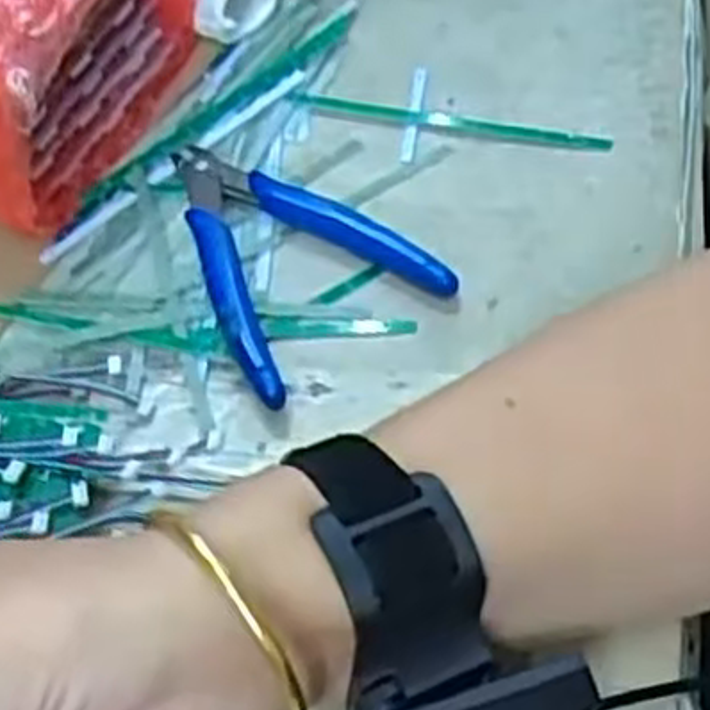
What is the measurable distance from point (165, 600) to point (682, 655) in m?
0.165

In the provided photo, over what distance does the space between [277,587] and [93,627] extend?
0.043 meters

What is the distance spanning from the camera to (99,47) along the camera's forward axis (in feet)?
1.579

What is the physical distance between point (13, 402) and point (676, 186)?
0.792ft

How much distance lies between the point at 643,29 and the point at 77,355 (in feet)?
0.832

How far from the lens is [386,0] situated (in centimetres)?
52.5

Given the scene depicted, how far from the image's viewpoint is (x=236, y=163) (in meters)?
0.481

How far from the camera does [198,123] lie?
485mm

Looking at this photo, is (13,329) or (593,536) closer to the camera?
(593,536)

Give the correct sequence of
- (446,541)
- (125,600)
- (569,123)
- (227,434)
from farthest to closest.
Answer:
(569,123) > (227,434) > (446,541) > (125,600)

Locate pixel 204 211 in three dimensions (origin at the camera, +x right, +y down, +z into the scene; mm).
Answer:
(-54, -52, 450)

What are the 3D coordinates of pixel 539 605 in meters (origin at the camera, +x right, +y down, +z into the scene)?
(0.047, 0.065, 0.319)

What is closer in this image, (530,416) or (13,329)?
(530,416)

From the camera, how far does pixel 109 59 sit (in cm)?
48.7

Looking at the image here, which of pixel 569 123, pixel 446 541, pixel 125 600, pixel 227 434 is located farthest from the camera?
pixel 569 123

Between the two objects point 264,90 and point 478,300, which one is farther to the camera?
point 264,90

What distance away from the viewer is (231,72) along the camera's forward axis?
505 mm

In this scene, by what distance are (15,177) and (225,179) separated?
7.7cm

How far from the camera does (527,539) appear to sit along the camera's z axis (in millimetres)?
309

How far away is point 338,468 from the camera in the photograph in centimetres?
30.9

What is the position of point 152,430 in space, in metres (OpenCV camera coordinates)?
(-0.067, 0.025, 0.410)

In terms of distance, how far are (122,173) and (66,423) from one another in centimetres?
12.1

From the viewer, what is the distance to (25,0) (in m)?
0.416
